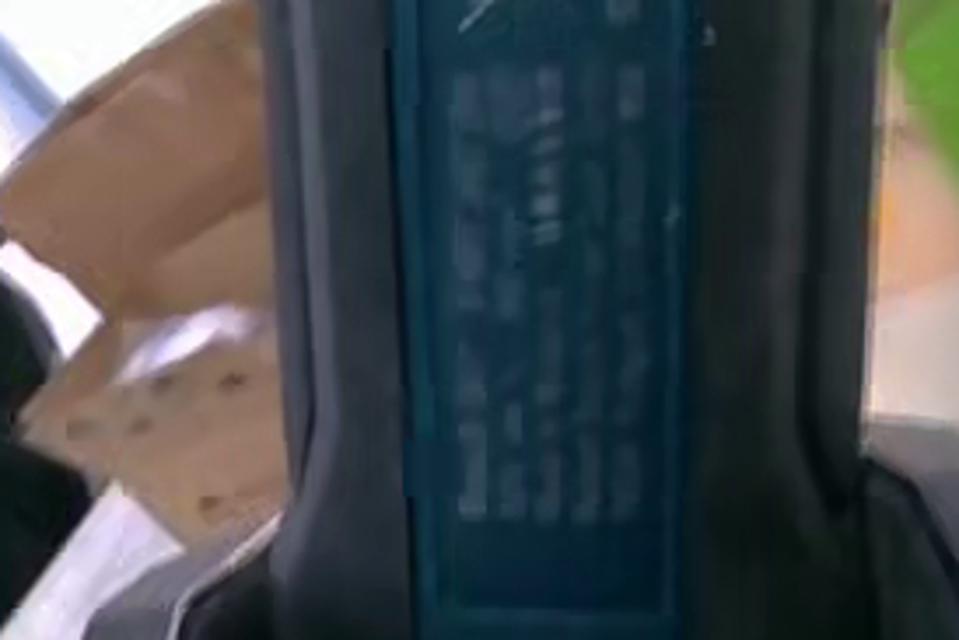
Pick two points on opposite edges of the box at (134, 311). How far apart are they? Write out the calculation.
Physical size ≈ 19.5 cm
Endpoints: (120, 69), (147, 508)
Apparent size = √((147 − 120)² + (508 − 69)²) = 440 px
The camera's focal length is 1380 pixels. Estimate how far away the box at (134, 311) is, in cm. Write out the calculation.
Depth = focal length × physical size / apparent size = 1380 × 19.5 / 440 = 61.2 cm
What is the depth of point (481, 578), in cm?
7.2
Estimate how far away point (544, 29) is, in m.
0.06
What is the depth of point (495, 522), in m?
0.07
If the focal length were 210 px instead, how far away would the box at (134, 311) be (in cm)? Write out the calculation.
Depth = focal length × physical size / apparent size = 210 × 19.5 / 440 = 9.3 cm
